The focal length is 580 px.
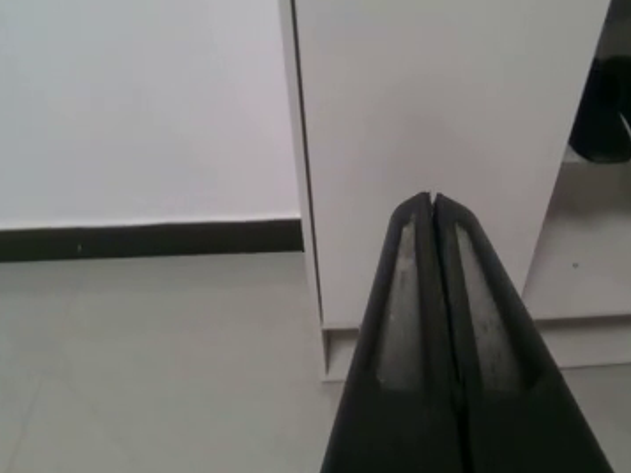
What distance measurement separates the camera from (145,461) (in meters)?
0.797

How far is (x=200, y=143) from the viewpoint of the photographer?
34.41 inches

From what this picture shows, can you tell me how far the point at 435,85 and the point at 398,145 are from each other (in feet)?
0.226

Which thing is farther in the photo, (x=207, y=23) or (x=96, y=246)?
(x=96, y=246)

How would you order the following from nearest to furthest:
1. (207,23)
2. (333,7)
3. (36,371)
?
(333,7)
(207,23)
(36,371)

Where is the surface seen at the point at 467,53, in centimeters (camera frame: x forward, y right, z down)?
(46.3, 12.4, -15.0)

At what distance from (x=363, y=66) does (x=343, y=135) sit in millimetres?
69

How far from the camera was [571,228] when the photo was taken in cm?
83.8

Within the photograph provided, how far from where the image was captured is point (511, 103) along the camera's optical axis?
1.627ft

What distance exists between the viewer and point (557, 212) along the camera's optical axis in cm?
85.7

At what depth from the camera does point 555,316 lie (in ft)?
2.442

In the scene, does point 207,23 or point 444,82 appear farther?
point 207,23

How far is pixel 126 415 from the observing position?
2.760 ft

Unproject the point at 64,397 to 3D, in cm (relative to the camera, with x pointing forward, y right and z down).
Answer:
(86.8, -35.3, 22.9)

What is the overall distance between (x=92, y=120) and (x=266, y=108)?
0.790ft

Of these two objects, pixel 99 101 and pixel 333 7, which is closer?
pixel 333 7

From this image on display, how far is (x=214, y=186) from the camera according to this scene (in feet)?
3.047

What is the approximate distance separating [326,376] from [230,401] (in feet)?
0.456

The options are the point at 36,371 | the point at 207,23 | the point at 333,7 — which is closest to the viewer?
the point at 333,7

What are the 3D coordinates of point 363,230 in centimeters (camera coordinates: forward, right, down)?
(60.9, 5.1, -0.7)

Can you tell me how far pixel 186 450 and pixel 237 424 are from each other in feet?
0.240

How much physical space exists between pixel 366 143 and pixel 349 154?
2.0cm

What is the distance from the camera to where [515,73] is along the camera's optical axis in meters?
0.474
